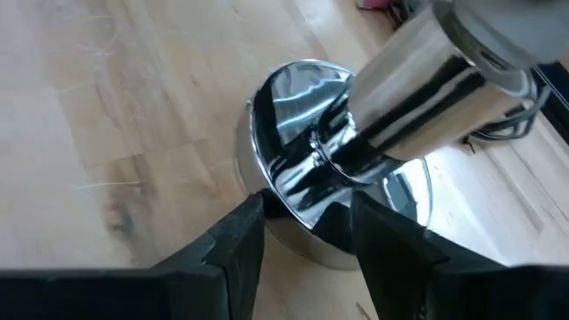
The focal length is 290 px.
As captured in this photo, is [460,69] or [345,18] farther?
[345,18]

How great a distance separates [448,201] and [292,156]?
118 mm

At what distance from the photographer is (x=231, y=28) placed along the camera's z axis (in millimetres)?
163

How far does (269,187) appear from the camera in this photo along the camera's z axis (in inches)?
4.19

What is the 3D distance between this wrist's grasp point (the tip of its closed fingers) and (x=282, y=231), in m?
0.016

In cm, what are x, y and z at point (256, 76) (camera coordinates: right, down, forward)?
(-1.6, -4.6, 15.3)

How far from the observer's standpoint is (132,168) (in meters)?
0.104

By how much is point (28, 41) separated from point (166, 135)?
0.063 meters

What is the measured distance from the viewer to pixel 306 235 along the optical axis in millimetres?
107

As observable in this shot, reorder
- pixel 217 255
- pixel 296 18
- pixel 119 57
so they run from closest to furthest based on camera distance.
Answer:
pixel 217 255 → pixel 119 57 → pixel 296 18

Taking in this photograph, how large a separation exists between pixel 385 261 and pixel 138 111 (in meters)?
0.107

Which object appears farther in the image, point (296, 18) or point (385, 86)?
point (296, 18)

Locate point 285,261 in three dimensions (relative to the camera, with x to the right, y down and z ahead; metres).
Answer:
(-0.001, 0.040, 0.112)

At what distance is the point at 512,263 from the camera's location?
171 millimetres

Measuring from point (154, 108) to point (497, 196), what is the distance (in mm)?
228

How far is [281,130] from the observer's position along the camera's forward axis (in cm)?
11.7

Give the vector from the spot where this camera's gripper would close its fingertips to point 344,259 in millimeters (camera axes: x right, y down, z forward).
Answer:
(12, 20, 4)

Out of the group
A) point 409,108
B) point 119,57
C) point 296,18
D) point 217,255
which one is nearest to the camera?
point 217,255

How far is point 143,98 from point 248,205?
0.228ft

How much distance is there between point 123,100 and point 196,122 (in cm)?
2.9

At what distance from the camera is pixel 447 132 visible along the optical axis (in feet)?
0.286

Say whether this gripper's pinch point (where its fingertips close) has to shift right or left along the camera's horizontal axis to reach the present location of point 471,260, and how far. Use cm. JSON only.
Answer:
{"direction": "right", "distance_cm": 2.8}

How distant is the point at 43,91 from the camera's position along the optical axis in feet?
0.339

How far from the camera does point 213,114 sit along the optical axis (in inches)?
5.13

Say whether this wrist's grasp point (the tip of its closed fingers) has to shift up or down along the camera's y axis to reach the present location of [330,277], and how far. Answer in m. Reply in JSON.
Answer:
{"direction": "down", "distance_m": 0.029}

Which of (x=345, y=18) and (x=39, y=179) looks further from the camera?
(x=345, y=18)

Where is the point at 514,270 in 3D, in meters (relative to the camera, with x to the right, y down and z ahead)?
(0.034, 0.016, 0.042)
